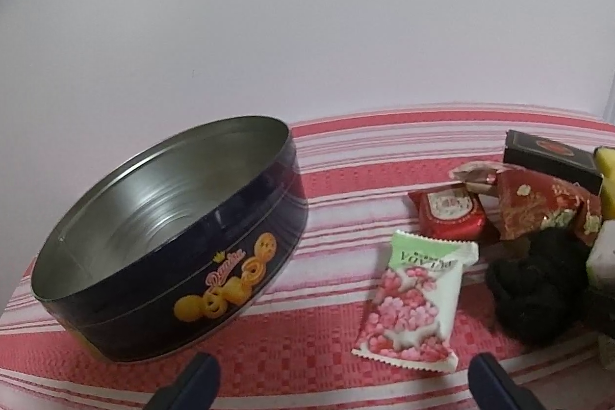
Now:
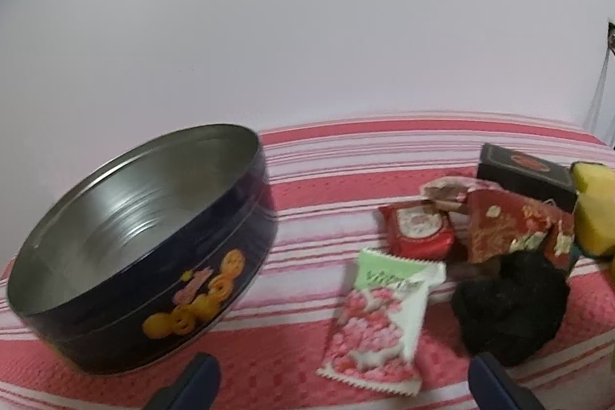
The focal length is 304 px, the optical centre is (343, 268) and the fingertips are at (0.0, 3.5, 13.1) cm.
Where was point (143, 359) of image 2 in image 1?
[172, 344]
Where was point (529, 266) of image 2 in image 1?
[558, 245]
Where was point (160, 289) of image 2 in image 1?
[190, 271]
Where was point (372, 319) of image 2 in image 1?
[408, 298]
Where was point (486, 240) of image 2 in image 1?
[517, 217]
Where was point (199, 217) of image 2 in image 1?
[226, 203]
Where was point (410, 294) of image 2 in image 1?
[444, 272]
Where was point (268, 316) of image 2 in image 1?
[301, 299]
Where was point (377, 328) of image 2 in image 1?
[413, 306]
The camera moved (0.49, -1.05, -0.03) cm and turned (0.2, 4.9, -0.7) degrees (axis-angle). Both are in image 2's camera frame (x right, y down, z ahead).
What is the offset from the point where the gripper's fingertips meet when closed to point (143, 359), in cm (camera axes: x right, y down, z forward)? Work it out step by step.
Same point in image 1: (172, 344)
Lens distortion: too large to triangulate
Depth by eye ≈ 15.0 cm
Right of the camera ≈ -12.2 cm
Down from the camera ≈ 5.5 cm
From the fingertips = (right, down, depth) - fingertips = (-12.2, 5.5, 15.0) - (0.0, 3.5, 13.1) = (-12.2, 2.0, 1.9) cm
Is that point where the fingertips would close? no
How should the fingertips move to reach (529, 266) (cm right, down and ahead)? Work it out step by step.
Same point in image 1: (558, 245)
Lens distortion: too large to triangulate
Depth by eye ≈ 14.0 cm
Right of the camera ≈ 10.0 cm
Down from the camera ≈ -0.2 cm
From the fingertips = (right, down, depth) - fingertips = (10.0, -0.2, 14.0) - (0.0, 3.5, 13.1) = (10.0, -3.7, 0.9) cm
Is that point where the fingertips would close? no
